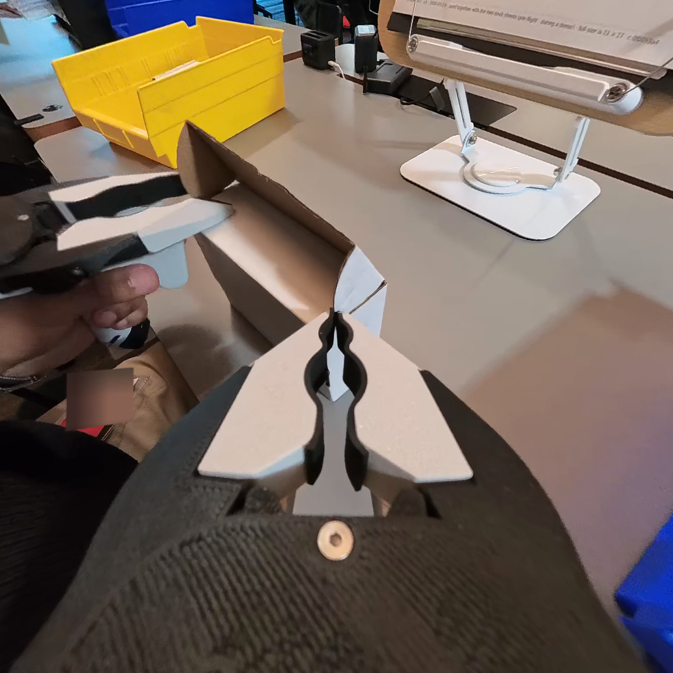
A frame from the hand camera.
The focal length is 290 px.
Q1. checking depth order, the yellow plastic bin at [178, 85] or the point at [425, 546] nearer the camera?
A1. point at [425, 546]

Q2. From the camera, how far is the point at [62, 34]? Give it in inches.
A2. 35.3

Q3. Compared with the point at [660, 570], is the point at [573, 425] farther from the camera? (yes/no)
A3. Yes

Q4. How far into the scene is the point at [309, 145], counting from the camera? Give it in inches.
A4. 18.8

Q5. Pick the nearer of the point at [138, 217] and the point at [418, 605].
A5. point at [418, 605]

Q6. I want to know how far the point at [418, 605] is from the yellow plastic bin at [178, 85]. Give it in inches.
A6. 21.9

